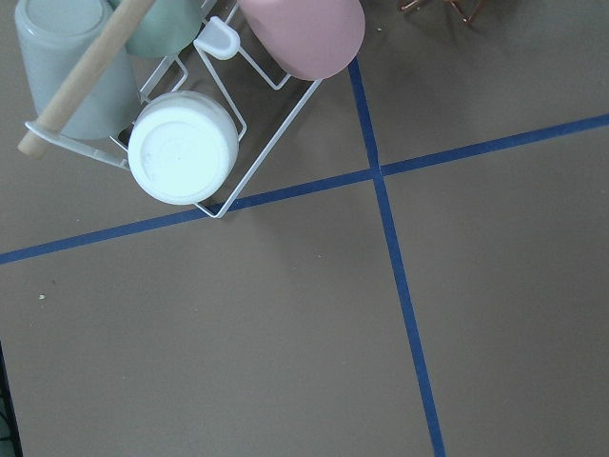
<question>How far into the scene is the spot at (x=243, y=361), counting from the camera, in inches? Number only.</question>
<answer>16.4</answer>
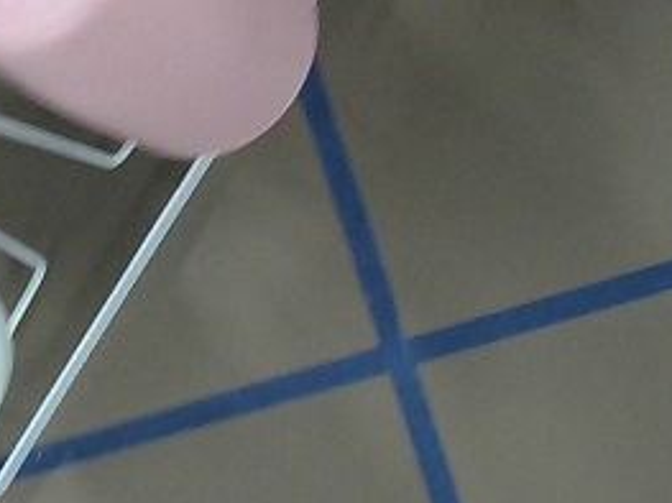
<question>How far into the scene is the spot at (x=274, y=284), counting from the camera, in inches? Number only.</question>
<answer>16.4</answer>
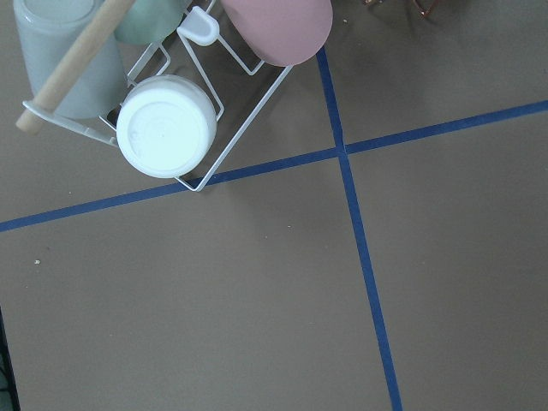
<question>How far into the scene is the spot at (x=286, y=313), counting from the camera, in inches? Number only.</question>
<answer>16.0</answer>
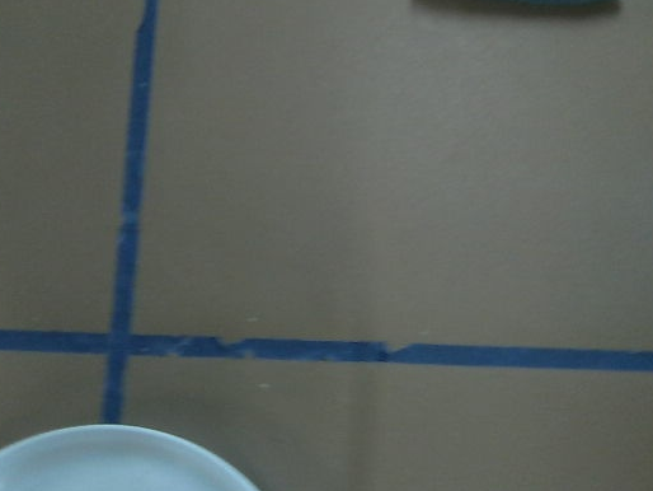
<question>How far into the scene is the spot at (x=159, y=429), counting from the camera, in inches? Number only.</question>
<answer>10.7</answer>
